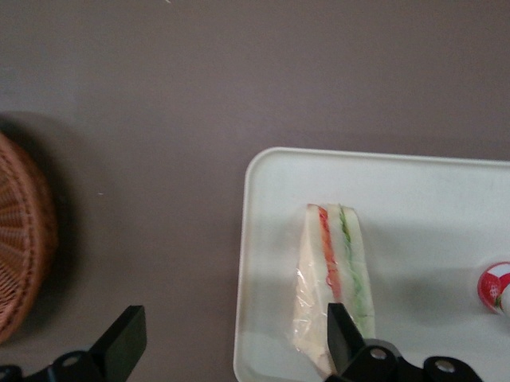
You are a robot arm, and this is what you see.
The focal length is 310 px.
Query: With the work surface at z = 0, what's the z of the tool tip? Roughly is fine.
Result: The tips are 6 inches up.
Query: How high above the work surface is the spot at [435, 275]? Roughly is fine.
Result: Its height is 0 inches.
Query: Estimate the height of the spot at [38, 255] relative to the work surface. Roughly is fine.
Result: Its height is 2 inches.
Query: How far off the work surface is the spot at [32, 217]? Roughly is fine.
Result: It's 2 inches up.
